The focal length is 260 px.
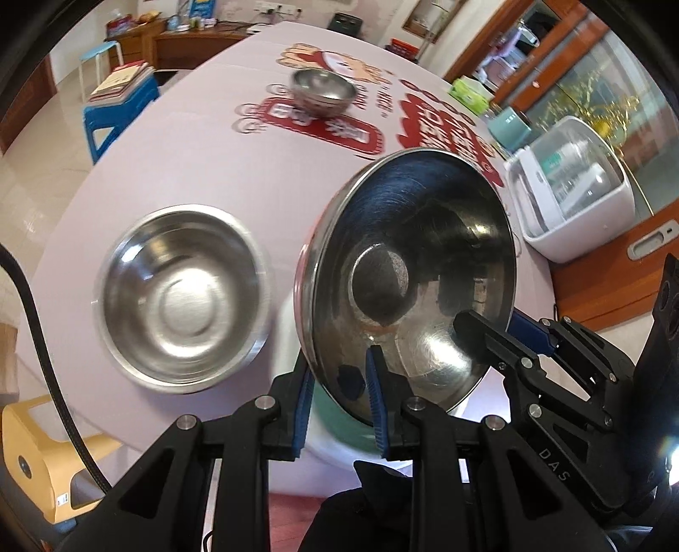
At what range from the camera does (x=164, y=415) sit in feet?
0.564

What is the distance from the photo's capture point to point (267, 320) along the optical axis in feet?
0.615

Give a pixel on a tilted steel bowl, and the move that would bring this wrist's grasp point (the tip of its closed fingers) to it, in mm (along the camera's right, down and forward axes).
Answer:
(415,271), offset (48, -45, 25)

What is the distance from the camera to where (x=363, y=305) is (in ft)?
0.483

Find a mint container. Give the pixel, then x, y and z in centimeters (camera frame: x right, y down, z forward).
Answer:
[507,127], at (52.2, -49.5, 56.6)

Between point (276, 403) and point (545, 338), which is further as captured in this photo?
point (545, 338)

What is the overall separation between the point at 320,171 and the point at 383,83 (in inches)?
16.21

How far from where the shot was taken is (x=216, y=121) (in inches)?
11.48

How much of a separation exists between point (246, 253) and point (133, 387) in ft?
0.539

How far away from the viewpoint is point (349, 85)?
1.108 ft

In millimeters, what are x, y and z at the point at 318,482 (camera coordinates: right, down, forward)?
(-18, 181, 195)

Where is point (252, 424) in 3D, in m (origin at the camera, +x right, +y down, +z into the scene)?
(-0.025, 0.040, 0.066)

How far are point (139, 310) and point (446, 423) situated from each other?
0.244 m

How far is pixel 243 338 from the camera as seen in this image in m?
0.183

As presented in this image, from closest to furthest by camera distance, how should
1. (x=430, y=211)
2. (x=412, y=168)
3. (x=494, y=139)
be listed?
(x=412, y=168) < (x=430, y=211) < (x=494, y=139)

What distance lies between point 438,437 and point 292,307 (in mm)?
181

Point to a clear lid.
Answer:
[572, 190]

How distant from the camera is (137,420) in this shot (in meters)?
0.160

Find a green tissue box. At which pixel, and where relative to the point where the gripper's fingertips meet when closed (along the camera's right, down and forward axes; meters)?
(469,93), offset (0.428, -0.670, 0.467)

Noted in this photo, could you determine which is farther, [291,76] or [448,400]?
[291,76]

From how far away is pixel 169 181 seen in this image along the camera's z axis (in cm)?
24.2

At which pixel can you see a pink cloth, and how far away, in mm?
[237,166], 278 mm
